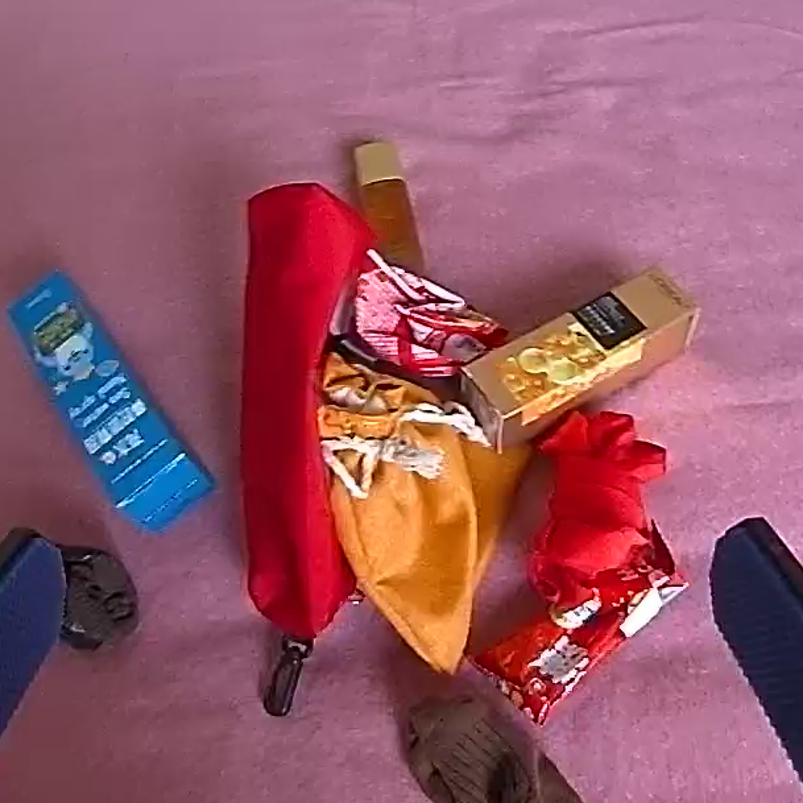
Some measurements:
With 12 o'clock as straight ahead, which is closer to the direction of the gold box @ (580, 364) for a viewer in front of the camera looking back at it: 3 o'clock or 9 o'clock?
9 o'clock.
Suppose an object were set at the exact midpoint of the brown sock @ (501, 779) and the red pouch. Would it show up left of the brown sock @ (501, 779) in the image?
Yes.
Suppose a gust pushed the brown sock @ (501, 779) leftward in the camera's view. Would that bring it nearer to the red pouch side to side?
Yes.
